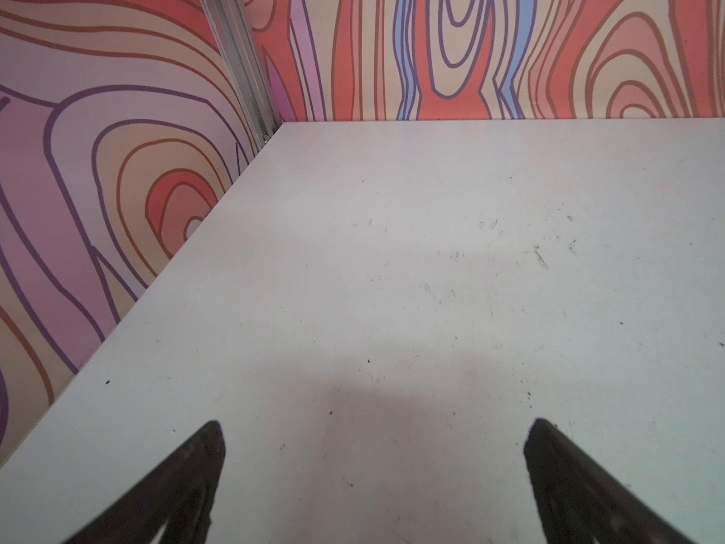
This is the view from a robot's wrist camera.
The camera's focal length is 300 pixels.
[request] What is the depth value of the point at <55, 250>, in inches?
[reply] 10.0 inches.
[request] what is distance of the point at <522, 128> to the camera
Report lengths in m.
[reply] 0.334 meters.
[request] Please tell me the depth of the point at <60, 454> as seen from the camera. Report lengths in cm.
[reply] 18.4 centimeters.
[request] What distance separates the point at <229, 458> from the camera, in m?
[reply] 0.168 meters.
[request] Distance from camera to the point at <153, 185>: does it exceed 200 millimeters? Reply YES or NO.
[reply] YES.
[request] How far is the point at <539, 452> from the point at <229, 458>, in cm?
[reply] 15.5 centimeters.
